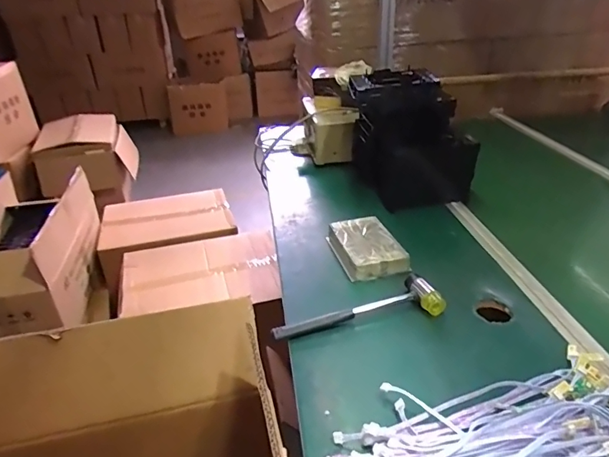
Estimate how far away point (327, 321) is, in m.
0.688
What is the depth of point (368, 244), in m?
0.847
